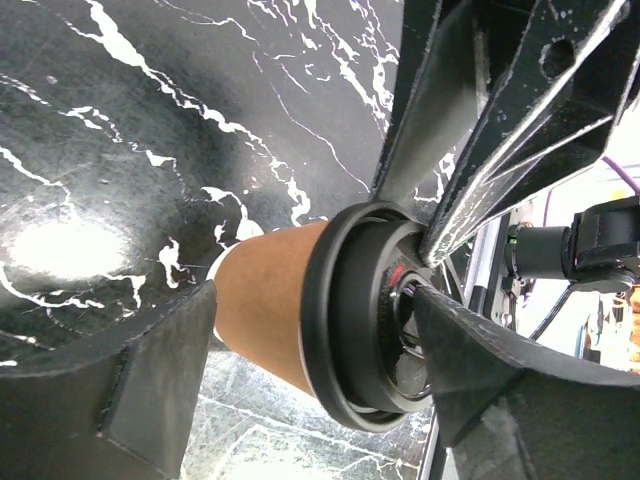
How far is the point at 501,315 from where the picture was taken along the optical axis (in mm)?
446

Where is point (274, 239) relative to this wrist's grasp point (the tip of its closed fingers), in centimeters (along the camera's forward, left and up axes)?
(2.3, 1.9, 2.1)

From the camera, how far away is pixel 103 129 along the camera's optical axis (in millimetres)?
168

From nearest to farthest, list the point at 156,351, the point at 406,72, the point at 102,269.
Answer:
the point at 156,351
the point at 406,72
the point at 102,269

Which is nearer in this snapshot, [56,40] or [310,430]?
[56,40]

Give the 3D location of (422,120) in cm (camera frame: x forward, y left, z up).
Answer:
(15.0, -3.9, 4.7)

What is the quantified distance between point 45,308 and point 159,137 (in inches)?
3.51

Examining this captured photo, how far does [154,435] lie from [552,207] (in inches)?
26.25

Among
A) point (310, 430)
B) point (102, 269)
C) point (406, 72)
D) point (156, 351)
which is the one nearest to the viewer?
point (156, 351)

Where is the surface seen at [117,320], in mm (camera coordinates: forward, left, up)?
(171, 90, -34)

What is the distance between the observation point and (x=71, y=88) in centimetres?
16.0

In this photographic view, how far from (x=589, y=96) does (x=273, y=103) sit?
162 millimetres

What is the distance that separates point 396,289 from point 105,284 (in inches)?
4.88

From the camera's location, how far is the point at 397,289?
0.138 meters

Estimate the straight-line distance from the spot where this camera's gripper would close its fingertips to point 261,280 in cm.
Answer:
2.4

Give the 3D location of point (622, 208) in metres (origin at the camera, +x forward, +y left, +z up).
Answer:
(0.381, -0.298, 0.035)

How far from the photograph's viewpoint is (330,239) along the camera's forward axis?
0.437 ft

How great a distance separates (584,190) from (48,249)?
2.896ft

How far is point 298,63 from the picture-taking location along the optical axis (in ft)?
0.817

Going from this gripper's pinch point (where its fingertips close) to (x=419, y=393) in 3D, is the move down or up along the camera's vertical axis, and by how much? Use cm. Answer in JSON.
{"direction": "down", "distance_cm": 3.6}

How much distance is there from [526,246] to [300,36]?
348 mm

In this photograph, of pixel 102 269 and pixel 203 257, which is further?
pixel 203 257

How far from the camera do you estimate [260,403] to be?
22.5 cm

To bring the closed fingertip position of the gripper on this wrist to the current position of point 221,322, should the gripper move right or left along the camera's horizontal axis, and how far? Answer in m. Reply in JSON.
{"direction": "left", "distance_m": 0.045}

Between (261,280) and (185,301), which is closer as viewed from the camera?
(185,301)

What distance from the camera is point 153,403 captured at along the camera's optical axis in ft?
0.309

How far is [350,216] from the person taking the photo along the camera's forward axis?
141 millimetres
